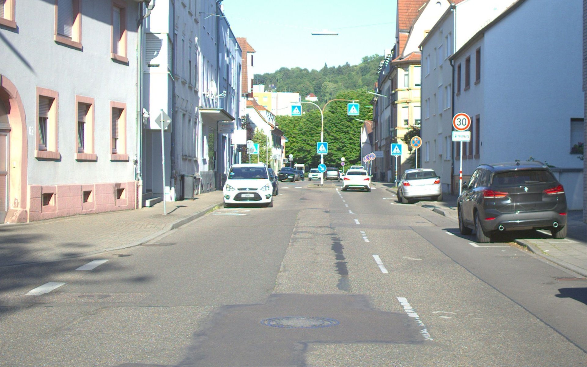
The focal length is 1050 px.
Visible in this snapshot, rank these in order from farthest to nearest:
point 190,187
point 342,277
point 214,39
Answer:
point 214,39 → point 190,187 → point 342,277

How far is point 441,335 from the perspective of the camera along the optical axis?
9.72m

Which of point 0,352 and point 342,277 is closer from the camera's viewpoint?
point 0,352

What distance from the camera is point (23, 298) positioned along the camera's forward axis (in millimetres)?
12086

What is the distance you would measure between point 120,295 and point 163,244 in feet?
27.5

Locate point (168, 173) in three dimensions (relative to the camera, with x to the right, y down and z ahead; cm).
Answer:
(-474, -24, 4043)

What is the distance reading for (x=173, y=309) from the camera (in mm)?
11151

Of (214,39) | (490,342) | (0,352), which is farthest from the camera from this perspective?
(214,39)

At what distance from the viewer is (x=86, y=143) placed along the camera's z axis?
93.5 ft

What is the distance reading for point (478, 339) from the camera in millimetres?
9628

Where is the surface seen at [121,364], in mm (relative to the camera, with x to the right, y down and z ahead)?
(-1316, 1426, 8128)

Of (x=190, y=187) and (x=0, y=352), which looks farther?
(x=190, y=187)

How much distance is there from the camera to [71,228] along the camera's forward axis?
77.0 feet

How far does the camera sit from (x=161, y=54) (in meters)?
35.6

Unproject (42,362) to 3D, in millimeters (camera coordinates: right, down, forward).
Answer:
(-1927, 1409, 8111)

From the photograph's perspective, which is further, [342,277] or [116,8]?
[116,8]

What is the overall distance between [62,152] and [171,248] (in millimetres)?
8335

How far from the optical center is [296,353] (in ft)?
28.1

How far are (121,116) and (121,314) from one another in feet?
68.5

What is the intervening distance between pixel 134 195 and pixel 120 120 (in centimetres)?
245

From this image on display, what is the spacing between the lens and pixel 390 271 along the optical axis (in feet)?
51.5

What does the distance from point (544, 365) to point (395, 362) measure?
1256mm

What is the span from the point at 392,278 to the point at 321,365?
266 inches
